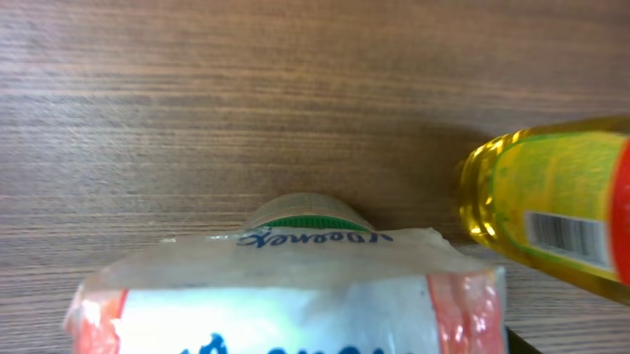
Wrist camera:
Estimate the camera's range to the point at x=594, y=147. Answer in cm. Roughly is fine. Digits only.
11
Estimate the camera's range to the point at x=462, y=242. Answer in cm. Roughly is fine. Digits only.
17
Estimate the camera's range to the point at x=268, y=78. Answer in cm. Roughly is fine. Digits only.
16
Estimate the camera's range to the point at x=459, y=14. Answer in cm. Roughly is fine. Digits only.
17
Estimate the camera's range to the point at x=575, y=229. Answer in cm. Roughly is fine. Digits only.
11
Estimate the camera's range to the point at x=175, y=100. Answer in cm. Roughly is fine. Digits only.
15
